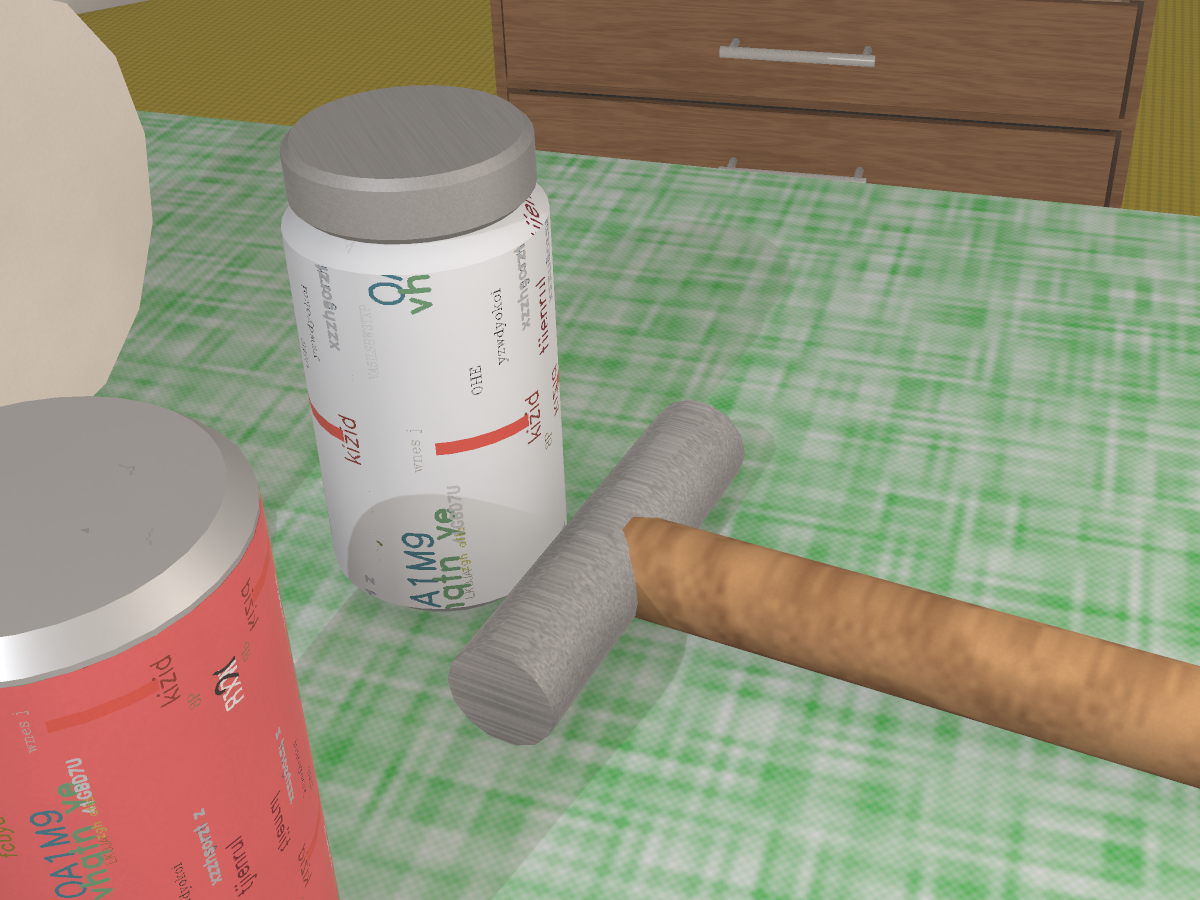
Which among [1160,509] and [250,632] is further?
[1160,509]

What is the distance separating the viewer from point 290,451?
0.444 metres

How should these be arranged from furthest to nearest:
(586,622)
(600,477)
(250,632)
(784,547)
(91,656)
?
(600,477), (784,547), (586,622), (250,632), (91,656)

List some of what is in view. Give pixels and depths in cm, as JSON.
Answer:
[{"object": "jar", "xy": [427, 339], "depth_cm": 33.1}]

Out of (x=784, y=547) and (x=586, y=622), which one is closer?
(x=586, y=622)

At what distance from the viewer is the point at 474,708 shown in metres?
0.344

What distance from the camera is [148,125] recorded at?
25.61 inches

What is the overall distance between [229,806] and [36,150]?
0.148 meters

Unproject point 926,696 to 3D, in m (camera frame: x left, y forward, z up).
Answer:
(-0.072, 0.338, -0.055)

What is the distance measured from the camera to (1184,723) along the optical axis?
31.4 cm

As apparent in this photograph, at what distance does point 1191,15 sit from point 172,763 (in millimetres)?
3433

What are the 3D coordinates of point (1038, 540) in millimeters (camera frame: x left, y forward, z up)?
(-115, 399, -24)

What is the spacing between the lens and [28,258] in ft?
1.002

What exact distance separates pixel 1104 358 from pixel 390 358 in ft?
0.802

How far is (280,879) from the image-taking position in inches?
9.52

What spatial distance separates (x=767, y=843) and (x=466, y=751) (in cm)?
7.1

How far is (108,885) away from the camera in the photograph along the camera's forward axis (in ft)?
0.712

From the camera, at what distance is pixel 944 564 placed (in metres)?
0.392
